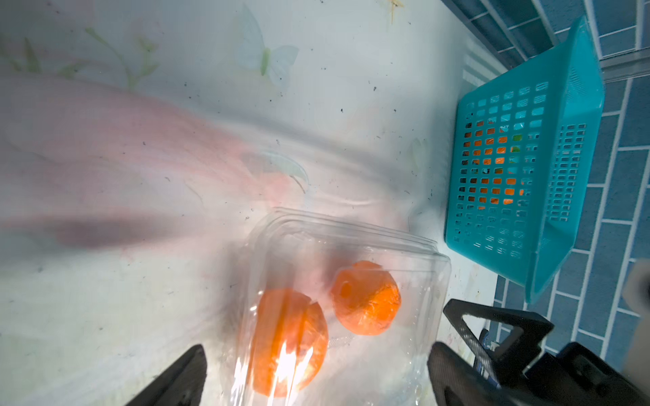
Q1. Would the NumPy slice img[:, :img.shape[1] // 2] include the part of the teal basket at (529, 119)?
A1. No.

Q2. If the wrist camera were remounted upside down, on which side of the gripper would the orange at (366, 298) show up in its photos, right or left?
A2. Left.

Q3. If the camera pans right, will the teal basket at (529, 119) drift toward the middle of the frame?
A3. Yes.

